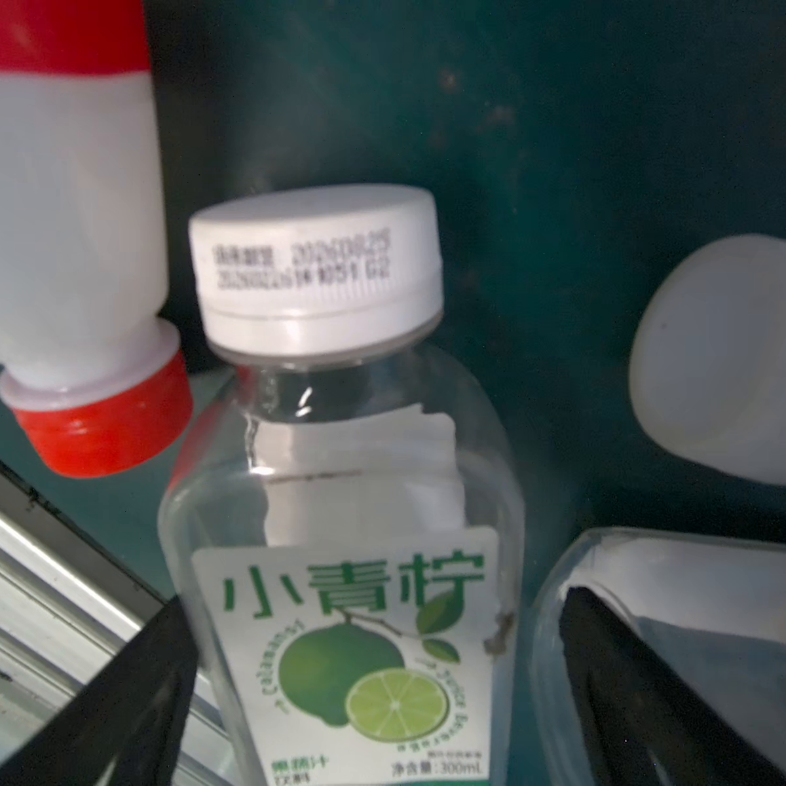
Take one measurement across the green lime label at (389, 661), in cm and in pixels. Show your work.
Actual span ≈ 5.8 cm
Edges: (215, 676), (501, 653)
Span in pixels = √((501 − 215)² + (676 − 653)²) = 287 px
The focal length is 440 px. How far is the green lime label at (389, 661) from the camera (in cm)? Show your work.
Distance = focal length × actual span / span in pixels = 440 × 5.8 / 287 = 8.9 cm
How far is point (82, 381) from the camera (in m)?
0.074
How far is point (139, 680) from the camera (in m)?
0.076
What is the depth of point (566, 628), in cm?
8.9
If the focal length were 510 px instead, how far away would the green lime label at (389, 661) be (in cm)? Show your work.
Distance = focal length × actual span / span in pixels = 510 × 5.8 / 287 = 10.3 cm
